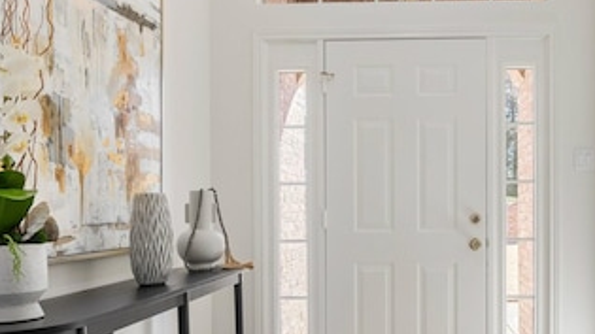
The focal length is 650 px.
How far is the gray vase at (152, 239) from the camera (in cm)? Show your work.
Edges: (150, 191), (152, 286)
Real size ≈ 33.1 cm
Apparent size = √((152 − 150)² + (286 − 191)²) = 95 px
Depth = focal length × real size / apparent size = 650 × 33.1 / 95 = 226.5 cm
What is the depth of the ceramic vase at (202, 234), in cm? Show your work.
Edges: (192, 191), (206, 269)
Real size ≈ 32.8 cm
Apparent size = √((206 − 192)² + (269 − 191)²) = 79 px
Depth = focal length × real size / apparent size = 650 × 32.8 / 79 = 269.9 cm
